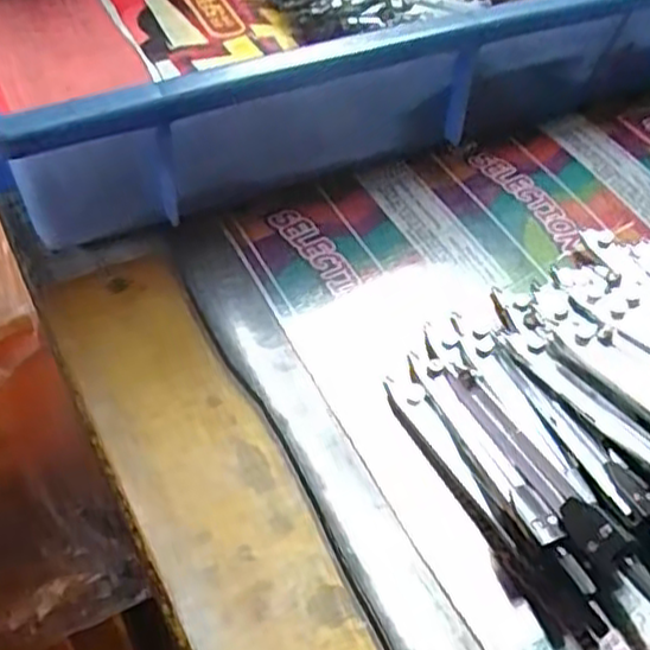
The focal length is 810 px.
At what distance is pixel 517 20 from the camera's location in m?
0.36

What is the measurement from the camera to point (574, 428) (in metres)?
0.29

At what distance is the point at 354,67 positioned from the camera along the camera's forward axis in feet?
1.12

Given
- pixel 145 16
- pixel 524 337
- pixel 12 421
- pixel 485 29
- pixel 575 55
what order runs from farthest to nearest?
pixel 12 421
pixel 145 16
pixel 575 55
pixel 485 29
pixel 524 337

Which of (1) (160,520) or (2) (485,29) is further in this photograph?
(2) (485,29)

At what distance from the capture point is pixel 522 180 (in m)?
0.40

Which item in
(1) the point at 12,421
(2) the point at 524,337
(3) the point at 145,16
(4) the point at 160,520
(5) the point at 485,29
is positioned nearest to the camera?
(4) the point at 160,520

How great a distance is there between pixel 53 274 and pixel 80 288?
17 millimetres

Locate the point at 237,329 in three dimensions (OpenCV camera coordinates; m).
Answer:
(-0.035, 0.002, 0.328)

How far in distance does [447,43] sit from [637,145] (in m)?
0.13

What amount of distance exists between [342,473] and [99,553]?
0.40 metres

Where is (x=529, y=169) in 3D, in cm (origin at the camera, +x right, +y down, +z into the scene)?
(10.4, -7.9, 40.5)

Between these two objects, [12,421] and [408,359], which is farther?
[12,421]

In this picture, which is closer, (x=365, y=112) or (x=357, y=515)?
(x=357, y=515)

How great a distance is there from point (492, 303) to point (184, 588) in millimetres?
170

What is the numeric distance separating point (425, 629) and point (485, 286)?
15.6 centimetres

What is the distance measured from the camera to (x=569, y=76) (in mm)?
415

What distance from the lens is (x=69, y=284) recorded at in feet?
1.14

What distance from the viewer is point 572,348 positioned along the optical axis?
29.9 cm

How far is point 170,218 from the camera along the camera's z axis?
36.7 centimetres

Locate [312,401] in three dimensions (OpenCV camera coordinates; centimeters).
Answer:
(-0.5, 2.9, 31.0)

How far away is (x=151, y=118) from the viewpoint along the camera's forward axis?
0.30 metres

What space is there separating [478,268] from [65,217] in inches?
7.12
